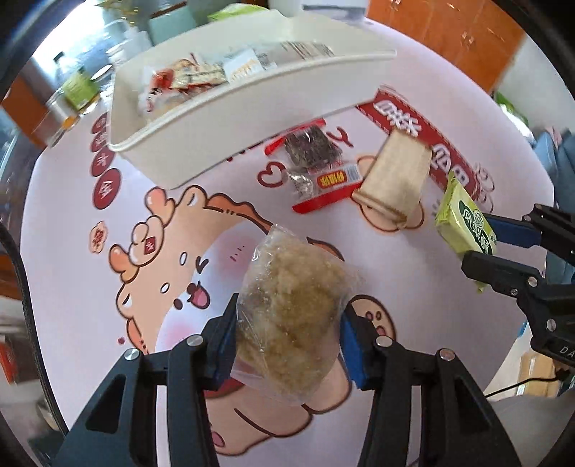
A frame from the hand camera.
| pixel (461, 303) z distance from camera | 16.0 cm |
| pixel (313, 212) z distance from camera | 18.8 cm |
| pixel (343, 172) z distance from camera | 19.0 cm |
